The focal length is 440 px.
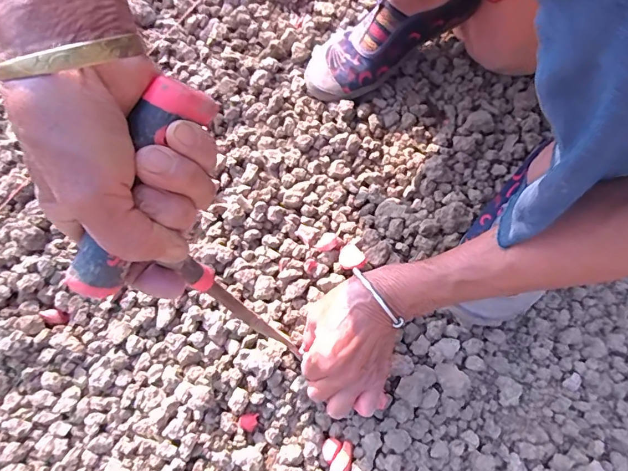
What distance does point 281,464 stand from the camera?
39.5 centimetres

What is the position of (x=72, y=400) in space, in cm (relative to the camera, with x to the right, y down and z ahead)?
(-22.7, 15.6, 42.9)

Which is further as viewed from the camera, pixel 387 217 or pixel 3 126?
pixel 3 126

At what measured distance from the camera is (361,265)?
0.451 metres

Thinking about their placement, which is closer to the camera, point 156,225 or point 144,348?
point 156,225

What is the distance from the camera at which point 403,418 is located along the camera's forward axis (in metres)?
0.400

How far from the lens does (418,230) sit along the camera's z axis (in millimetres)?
468

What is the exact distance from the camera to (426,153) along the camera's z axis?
51.0 cm

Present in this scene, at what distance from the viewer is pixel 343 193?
500 mm

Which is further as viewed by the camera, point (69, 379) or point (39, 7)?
point (69, 379)

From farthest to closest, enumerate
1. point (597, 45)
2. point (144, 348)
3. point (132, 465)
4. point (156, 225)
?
point (144, 348)
point (132, 465)
point (156, 225)
point (597, 45)

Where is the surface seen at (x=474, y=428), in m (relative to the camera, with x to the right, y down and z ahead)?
(0.151, 0.180, 0.402)

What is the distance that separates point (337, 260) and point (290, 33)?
31.6cm

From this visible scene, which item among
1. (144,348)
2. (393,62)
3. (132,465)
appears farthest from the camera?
(393,62)

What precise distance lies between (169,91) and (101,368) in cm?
33.7

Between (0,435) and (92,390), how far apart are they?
8.5cm

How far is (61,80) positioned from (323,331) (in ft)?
0.855

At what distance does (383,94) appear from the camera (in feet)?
1.810

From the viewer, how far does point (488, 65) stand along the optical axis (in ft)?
1.800

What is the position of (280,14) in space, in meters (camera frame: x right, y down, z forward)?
(-0.045, -0.305, 0.608)

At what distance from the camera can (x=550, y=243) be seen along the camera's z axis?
29.0 cm

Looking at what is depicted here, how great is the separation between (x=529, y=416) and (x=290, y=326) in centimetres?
24.6

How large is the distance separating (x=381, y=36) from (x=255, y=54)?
6.96 inches
